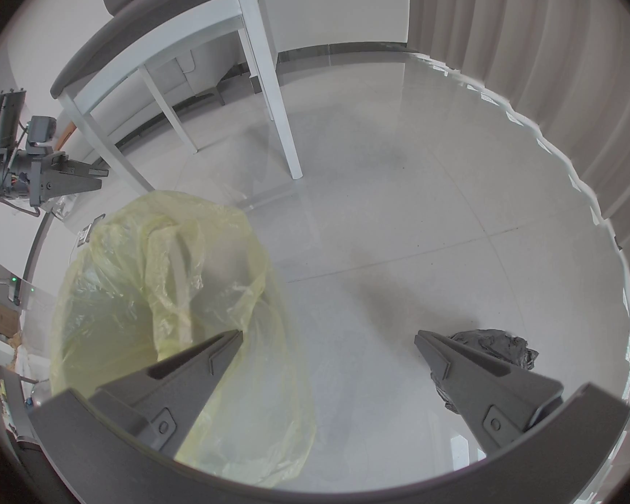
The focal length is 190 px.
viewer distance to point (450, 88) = 623 mm.
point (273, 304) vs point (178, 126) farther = Point (178, 126).
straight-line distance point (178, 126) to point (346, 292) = 763 mm.
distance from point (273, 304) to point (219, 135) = 706 mm.
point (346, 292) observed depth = 312 mm.
